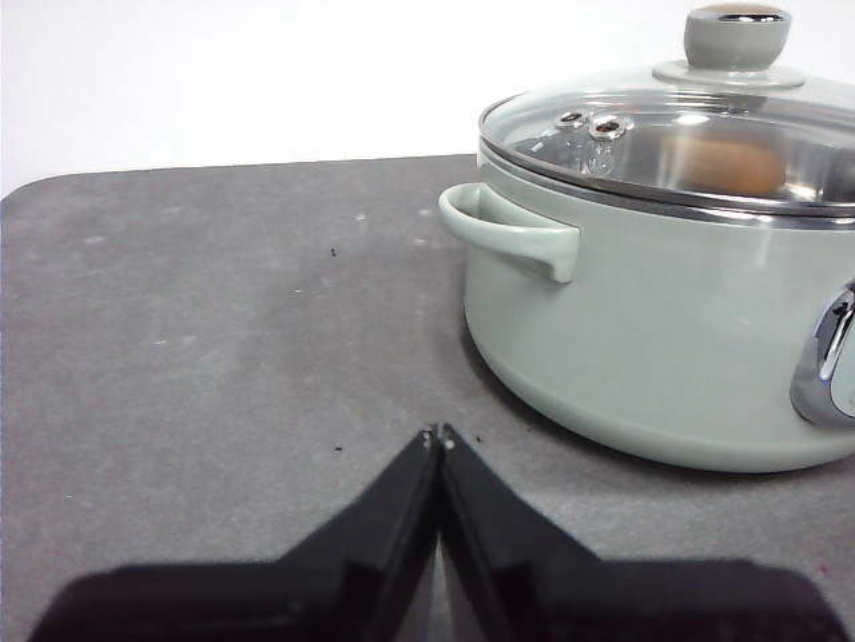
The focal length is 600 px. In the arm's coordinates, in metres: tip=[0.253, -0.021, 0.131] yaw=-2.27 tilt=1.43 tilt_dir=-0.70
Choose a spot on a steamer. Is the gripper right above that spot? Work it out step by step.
Steamer: at (668, 335)
Spot straight below the gripper: below the image
Offset right in the image ≈ 0.091 m
Offset up in the image ≈ 0.106 m
Image right, in the arm's axes = (cos(yaw), sin(yaw)) = (cos(-2.27), sin(-2.27)) = (-0.644, -0.765)
Image up, in the arm's axes = (-sin(yaw), cos(yaw)) = (0.765, -0.644)
Move = offset right × image right + offset up × image up = 0.091 × (-0.644, -0.765) + 0.106 × (0.765, -0.644) = (0.022, -0.138) m
Goal = tip + move = (0.253, -0.021) + (0.022, -0.138) = (0.275, -0.159) m
Distance to move = √(0.022² + (-0.138)²) = 0.140 m
Lined up (within 0.02 m)? 0.140 ≥ 0.02, so no
